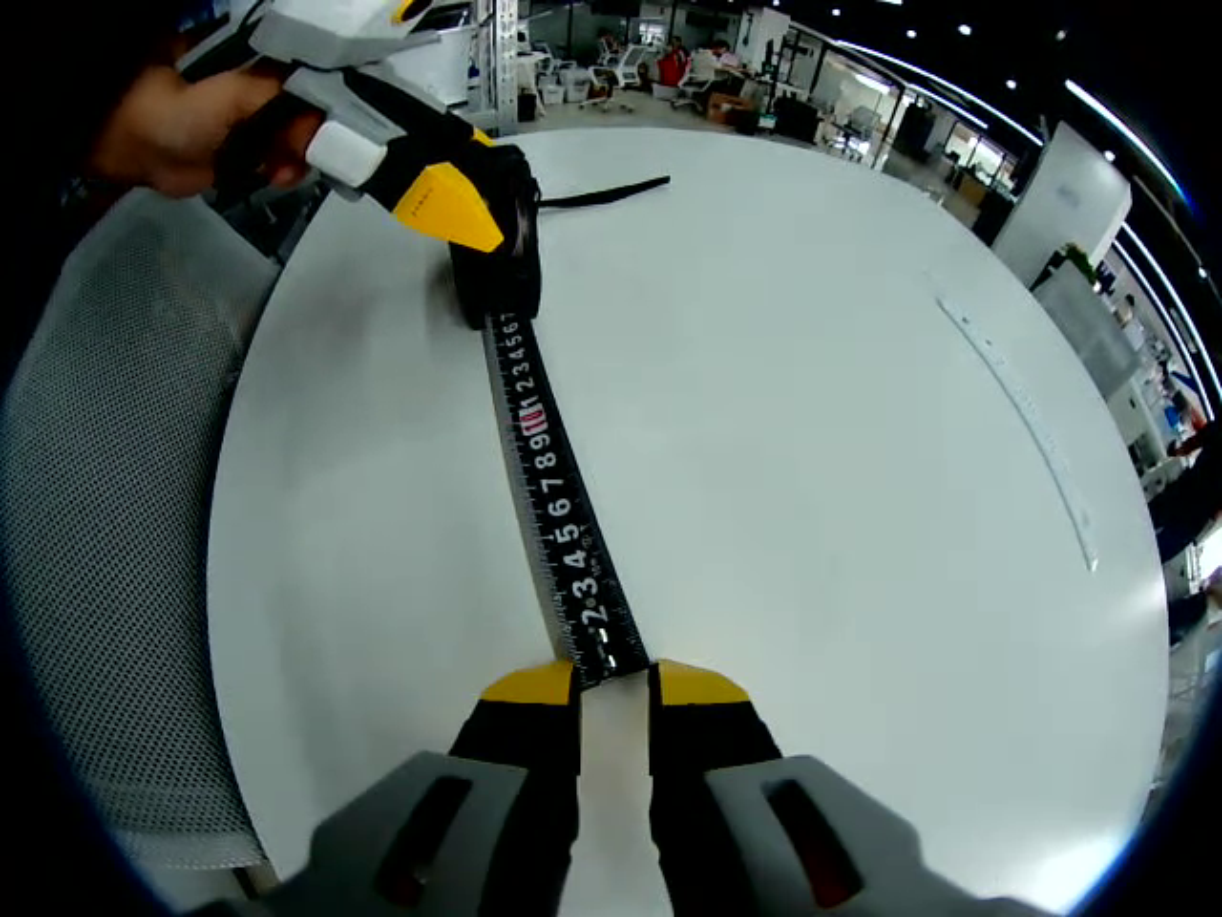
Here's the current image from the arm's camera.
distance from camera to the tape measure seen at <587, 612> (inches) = 4.9
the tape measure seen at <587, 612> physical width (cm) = 2.7
